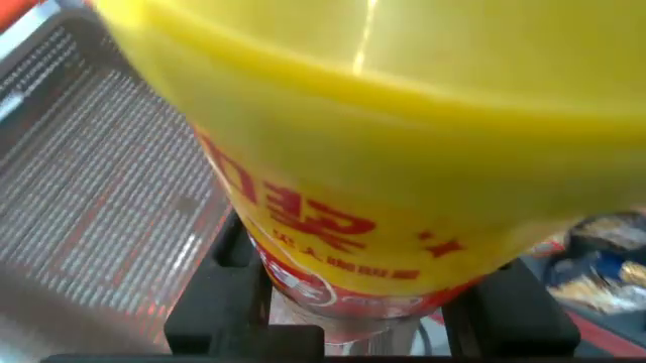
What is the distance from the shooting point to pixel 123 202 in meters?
0.405

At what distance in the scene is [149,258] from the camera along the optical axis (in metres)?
0.383

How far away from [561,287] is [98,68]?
0.815 m

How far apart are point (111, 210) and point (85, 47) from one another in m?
0.217

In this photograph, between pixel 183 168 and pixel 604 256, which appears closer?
pixel 183 168

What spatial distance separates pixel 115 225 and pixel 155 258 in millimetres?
67

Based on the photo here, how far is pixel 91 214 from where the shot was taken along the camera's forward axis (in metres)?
0.400

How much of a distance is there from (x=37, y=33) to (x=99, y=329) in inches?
14.08

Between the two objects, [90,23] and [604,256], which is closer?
[90,23]

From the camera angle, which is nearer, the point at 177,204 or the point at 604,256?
the point at 177,204

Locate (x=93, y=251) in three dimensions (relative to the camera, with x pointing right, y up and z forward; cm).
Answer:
(-26.8, -8.0, 38.6)

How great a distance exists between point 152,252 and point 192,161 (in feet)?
0.389

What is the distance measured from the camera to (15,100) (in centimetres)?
40.5

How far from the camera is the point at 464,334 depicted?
0.075 metres

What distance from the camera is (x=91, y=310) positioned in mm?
359

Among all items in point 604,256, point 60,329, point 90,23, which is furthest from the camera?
point 604,256

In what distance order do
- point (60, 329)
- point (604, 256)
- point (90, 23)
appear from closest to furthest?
point (60, 329) → point (90, 23) → point (604, 256)

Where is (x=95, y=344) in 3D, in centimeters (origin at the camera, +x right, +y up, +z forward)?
(-22.5, -16.1, 32.7)

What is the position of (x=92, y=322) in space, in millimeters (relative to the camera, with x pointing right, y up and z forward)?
(-245, -148, 350)

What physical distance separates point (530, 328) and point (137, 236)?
0.418 meters

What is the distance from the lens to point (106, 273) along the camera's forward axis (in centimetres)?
37.7

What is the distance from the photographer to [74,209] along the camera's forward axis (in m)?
0.402

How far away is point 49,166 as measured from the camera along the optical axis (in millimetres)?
419
